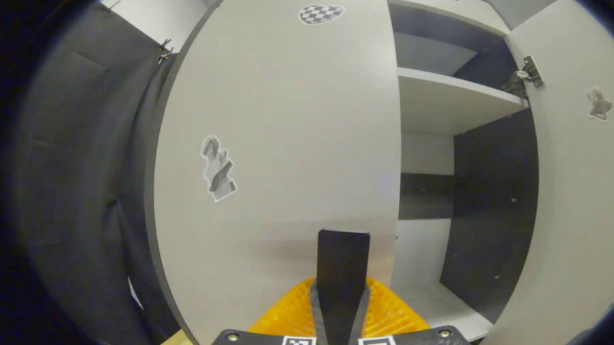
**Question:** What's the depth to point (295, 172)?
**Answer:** Depth: 17.7 centimeters.

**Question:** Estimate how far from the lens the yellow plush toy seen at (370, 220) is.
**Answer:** I can't see the yellow plush toy here.

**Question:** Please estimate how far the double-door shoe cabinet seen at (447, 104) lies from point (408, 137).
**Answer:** It's about 18.0 centimeters.

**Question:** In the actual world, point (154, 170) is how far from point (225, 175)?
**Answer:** 9.4 centimeters or so.

